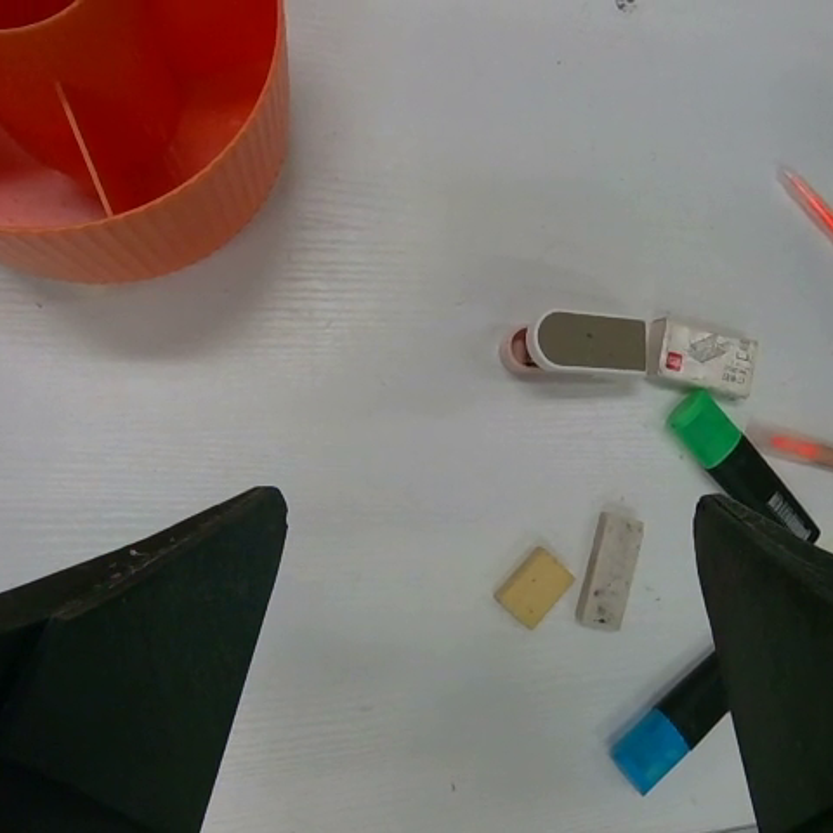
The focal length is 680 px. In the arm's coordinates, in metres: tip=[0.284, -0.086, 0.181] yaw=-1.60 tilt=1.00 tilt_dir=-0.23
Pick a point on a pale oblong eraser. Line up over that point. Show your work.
Pale oblong eraser: pixel (615, 550)
Spot straight below the gripper: (390, 494)
Error right in the picture ≈ 0.106 m
Error up in the picture ≈ -0.027 m
Picture right, in the arm's axes = (cos(yaw), sin(yaw)) = (cos(-1.60), sin(-1.60)) = (-0.029, -1.000)
Picture up, in the arm's axes = (-sin(yaw), cos(yaw)) = (1.000, -0.029)
Move = error right × picture right + error up × picture up = 0.106 × (-0.029, -1.000) + (-0.027) × (1.000, -0.029) = (-0.030, -0.105) m
Goal = tip + move = (0.284, -0.086) + (-0.030, -0.105) = (0.254, -0.191) m
Length of the move = √((-0.030)² + (-0.105)²) = 0.109 m
Lined up already (within 0.02 m)? 0.109 ≥ 0.02, so no
